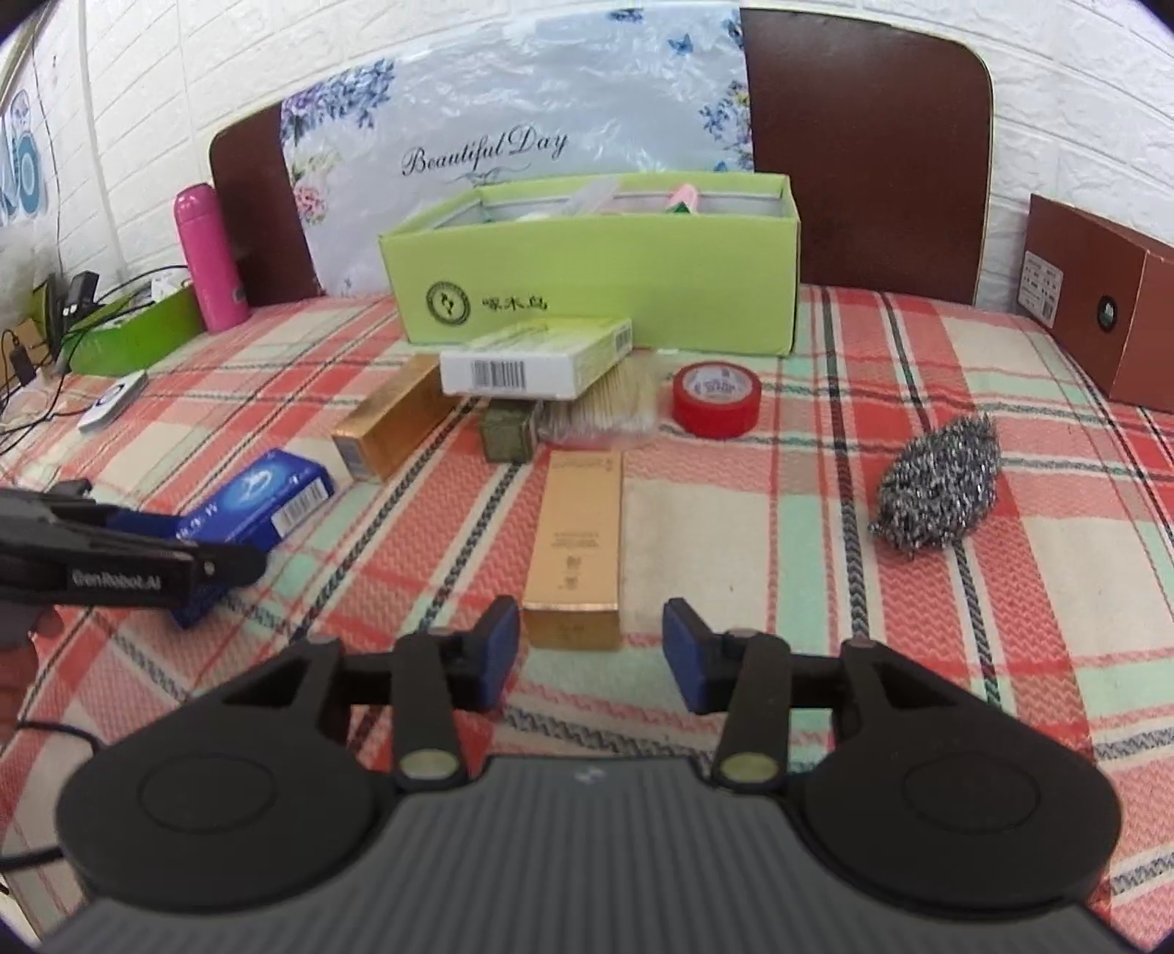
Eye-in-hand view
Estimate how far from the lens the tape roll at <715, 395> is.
0.266m
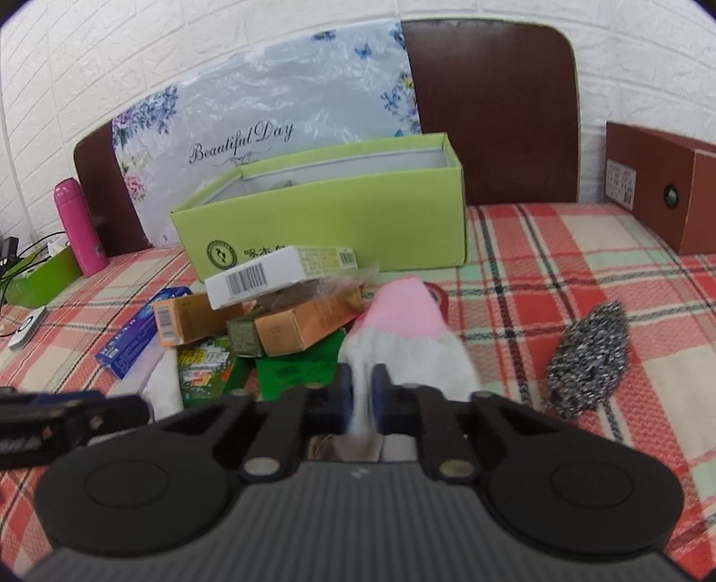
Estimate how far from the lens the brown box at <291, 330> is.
0.179m
